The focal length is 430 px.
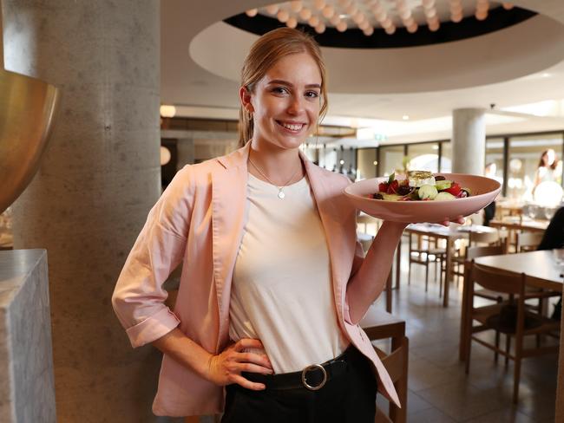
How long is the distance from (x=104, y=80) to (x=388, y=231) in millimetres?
1110

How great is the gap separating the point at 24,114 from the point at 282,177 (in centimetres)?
66

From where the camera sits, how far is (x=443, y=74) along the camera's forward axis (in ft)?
20.3

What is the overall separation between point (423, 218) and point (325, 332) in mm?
369

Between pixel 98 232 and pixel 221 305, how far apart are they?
752 mm

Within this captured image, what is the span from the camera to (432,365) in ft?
11.6

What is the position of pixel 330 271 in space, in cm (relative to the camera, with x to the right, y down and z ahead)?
(12, 15, 110)

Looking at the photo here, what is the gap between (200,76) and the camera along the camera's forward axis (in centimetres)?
594

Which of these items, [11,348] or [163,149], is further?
[163,149]

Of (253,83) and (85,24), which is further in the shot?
(85,24)

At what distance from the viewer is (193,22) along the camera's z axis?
3.79m

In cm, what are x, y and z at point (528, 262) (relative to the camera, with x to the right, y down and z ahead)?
(201, 41, 353)

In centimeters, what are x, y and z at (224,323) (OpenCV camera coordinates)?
(-14, 27, 106)

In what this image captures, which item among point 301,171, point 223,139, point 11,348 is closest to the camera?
point 11,348

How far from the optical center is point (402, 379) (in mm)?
1805

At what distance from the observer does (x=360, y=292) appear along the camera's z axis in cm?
118

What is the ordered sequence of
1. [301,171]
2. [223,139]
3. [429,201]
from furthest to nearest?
1. [223,139]
2. [301,171]
3. [429,201]

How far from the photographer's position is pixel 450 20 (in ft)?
18.9

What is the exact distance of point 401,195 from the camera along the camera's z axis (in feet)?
3.75

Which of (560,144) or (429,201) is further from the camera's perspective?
(560,144)

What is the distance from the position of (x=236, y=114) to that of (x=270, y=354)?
10166mm

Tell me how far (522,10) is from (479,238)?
2.70 meters

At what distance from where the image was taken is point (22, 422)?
0.55 m
